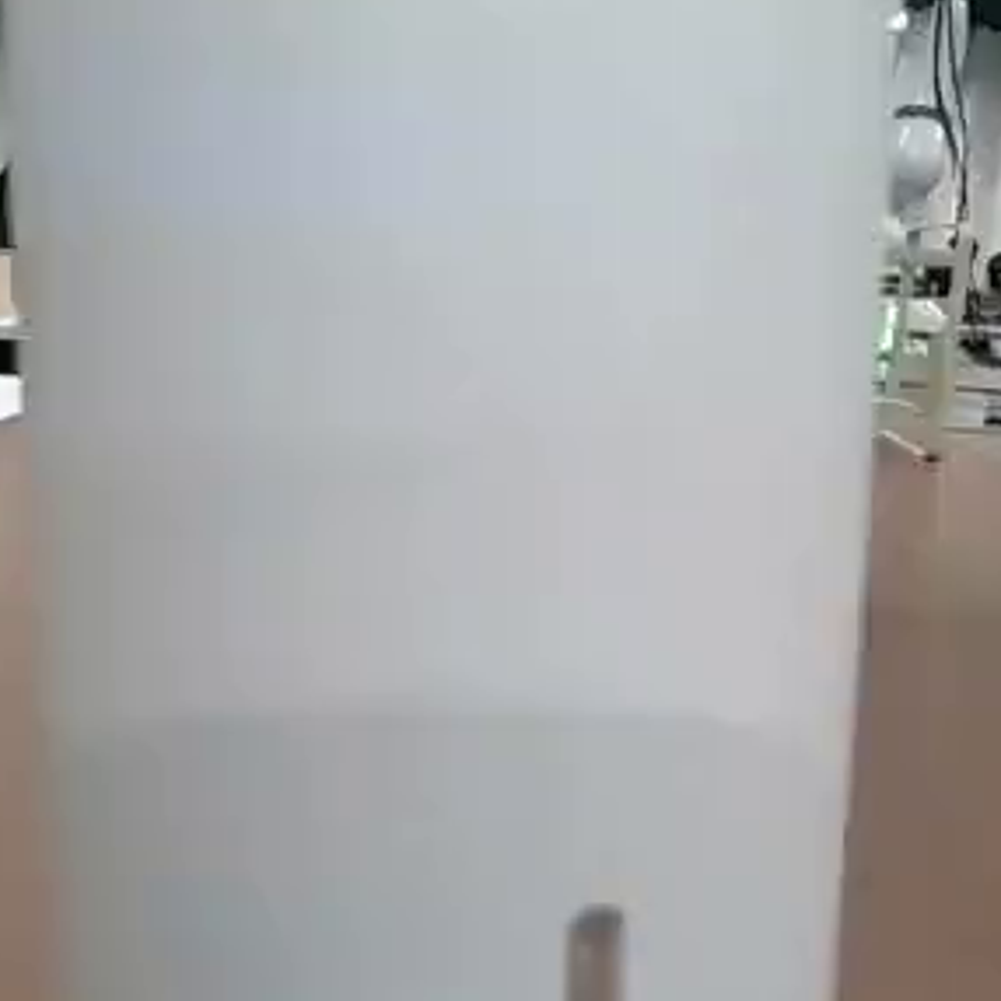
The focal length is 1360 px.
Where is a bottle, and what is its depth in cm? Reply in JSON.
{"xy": [453, 642], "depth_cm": 8.2}
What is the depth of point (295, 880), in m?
0.09
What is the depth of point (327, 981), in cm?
8.7
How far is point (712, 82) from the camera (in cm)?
8.0
